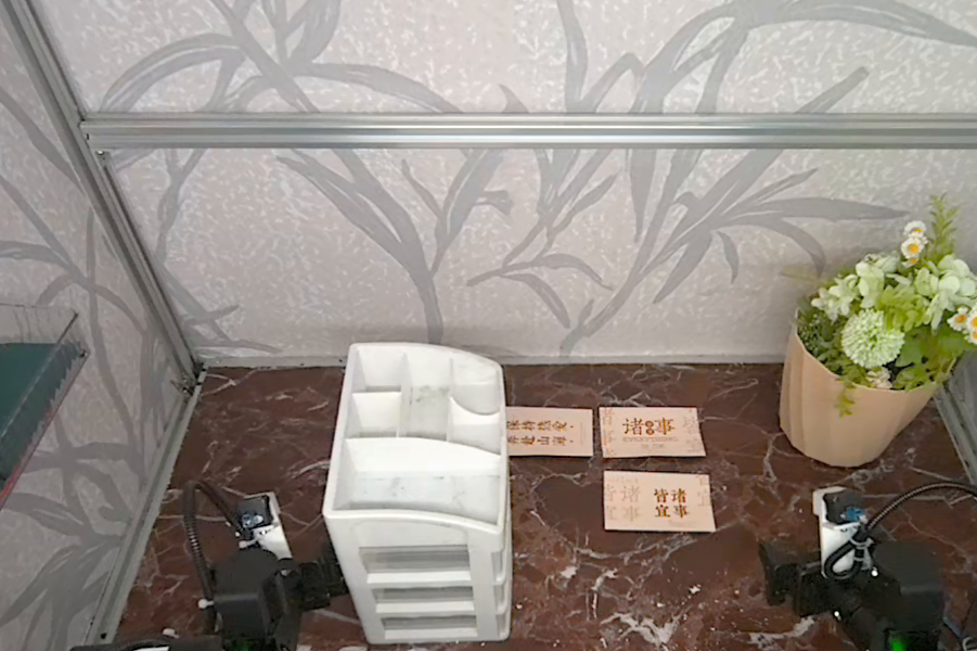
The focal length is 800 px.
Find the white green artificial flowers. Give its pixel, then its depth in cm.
(902, 318), 84.2 cm
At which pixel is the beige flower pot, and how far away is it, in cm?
(814, 425), 103.9 cm
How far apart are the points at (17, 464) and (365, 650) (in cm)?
41.7
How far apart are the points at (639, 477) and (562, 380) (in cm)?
21.3
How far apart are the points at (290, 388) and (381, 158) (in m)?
0.380
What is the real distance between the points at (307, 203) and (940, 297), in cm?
78.3
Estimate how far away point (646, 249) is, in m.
1.128
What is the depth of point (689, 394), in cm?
119.2
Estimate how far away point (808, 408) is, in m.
1.043
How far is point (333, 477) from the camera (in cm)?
77.1
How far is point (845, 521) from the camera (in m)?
0.822
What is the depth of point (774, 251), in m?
1.136
